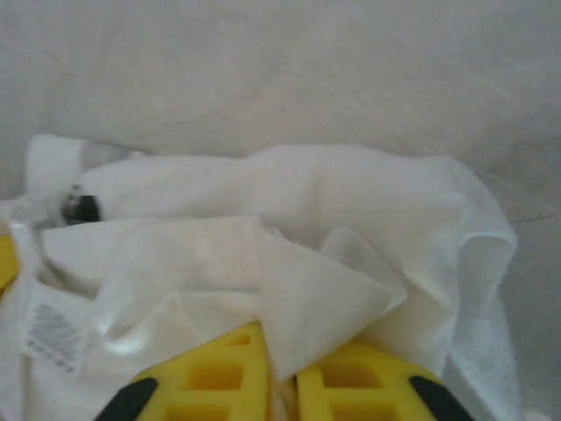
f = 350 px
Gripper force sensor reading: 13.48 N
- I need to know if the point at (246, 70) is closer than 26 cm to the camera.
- Yes.
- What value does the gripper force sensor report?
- 13.48 N
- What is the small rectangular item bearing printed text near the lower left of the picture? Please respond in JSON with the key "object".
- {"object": "fabric label"}
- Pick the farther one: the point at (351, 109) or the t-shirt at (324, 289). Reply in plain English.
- That would be the point at (351, 109).
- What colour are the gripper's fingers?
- The gripper's fingers are yellow.
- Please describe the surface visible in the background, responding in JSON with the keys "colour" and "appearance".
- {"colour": "grey", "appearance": "flat, with faint lines or scratches"}
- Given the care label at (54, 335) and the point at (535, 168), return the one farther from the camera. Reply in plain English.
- The care label at (54, 335).
